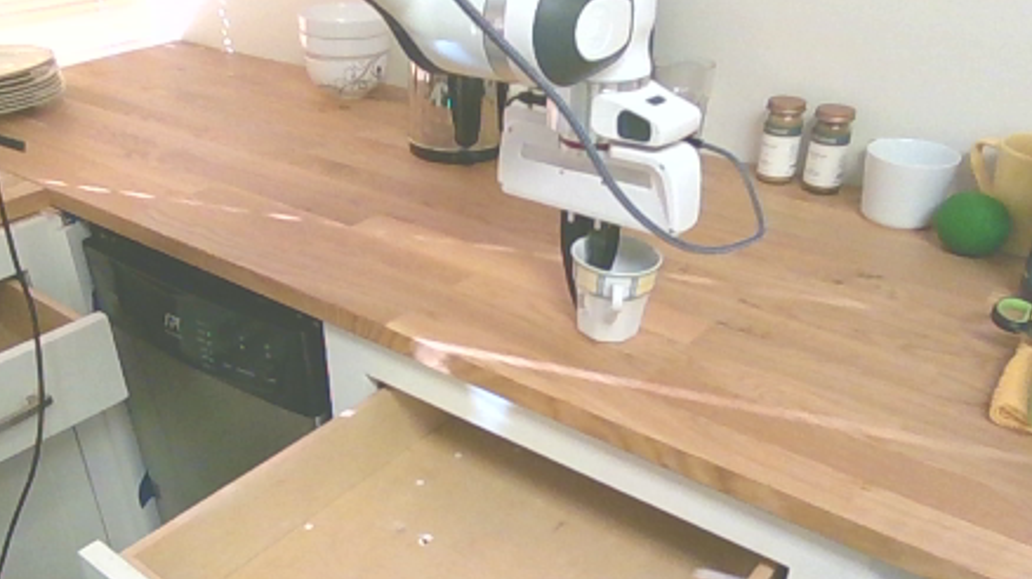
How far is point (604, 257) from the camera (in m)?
0.84
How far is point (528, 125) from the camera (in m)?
0.83
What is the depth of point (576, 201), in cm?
82.6
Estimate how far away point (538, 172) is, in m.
0.84
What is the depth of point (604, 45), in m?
0.68
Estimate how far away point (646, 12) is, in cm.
72.8
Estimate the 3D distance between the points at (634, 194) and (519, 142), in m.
0.13
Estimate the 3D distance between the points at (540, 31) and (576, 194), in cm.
19.9
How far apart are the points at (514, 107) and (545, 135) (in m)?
0.05
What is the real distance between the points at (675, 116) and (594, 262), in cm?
15.8
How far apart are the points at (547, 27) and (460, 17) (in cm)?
7.5
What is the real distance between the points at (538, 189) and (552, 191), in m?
0.02
